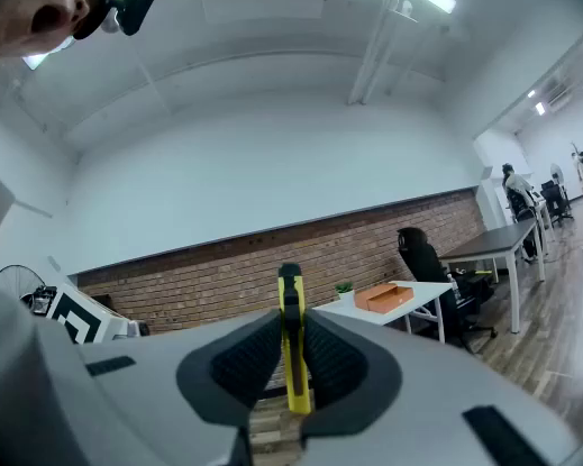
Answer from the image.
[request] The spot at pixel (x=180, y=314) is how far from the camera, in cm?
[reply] ~125.2 cm
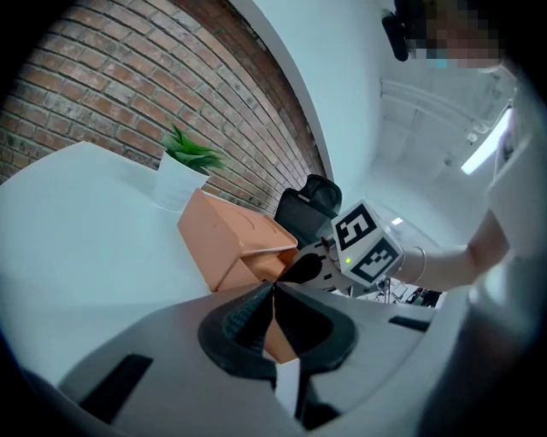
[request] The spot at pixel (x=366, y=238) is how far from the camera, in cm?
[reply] ~12.3 cm
